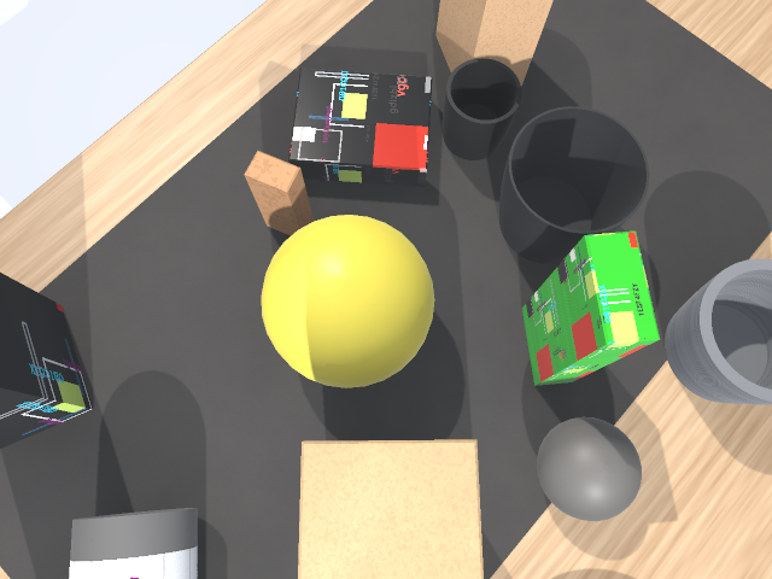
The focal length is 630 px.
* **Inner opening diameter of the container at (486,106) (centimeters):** 3.2 centimeters
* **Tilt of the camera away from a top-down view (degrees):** 17°
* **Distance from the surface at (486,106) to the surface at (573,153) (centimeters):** 5.7 centimeters
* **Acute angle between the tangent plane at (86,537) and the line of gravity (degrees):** 61°
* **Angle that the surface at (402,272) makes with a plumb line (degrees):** 53°
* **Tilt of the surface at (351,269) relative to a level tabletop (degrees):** 8°
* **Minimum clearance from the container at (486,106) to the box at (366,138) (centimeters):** 0.6 centimeters
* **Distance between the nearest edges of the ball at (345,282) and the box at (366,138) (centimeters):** 4.0 centimeters
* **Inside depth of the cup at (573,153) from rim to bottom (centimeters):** 5.4 centimeters
